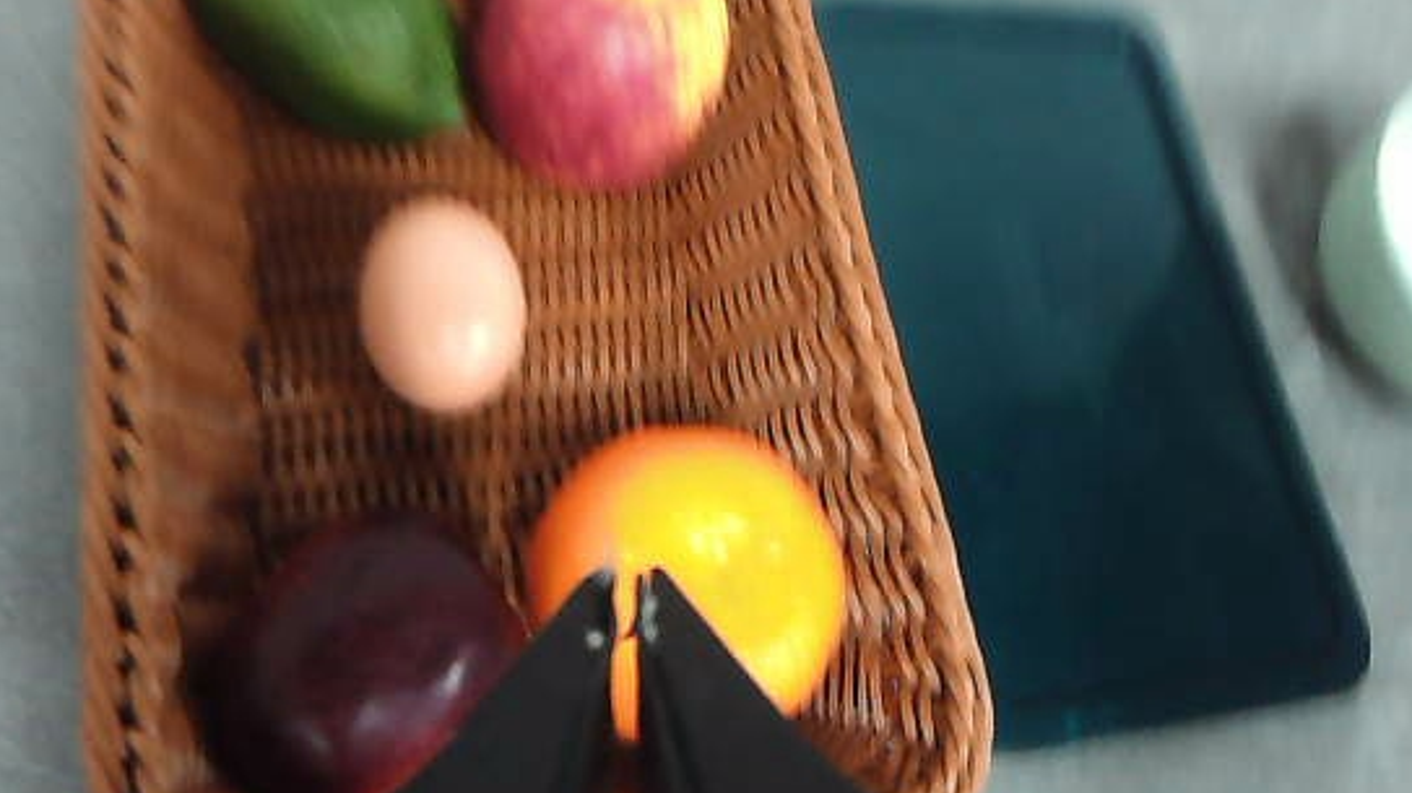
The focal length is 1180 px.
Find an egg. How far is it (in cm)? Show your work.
Location: (443, 302)
Endpoints: (443, 198), (443, 414)
Size in pixels = 414 - 198 = 216 px
Actual size ≈ 5.8 cm
Distance from the camera = focal length * actual size / size in pixels = 1180 * 5.8 / 216 = 31.7 cm
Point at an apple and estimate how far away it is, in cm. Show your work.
Location: (604, 42)
Endpoints: (476, 2), (722, 94)
Size in pixels = sqrt((722 - 476)^2 + (94 - 2)^2) = 263 px
Actual size ≈ 7.2 cm
Distance from the camera = focal length * actual size / size in pixels = 1180 * 7.2 / 263 = 32.3 cm
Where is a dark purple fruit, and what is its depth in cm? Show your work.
Location: (357, 659)
Endpoints: (233, 781), (465, 549)
Size in pixels = sqrt((465 - 233)^2 + (781 - 549)^2) = 328 px
Actual size ≈ 6.6 cm
Distance from the camera = focal length * actual size / size in pixels = 1180 * 6.6 / 328 = 23.7 cm
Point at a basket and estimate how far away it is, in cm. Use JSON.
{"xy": [136, 352], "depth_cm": 25.5}
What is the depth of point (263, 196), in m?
0.334
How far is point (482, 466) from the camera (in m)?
0.325
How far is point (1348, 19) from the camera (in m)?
0.528
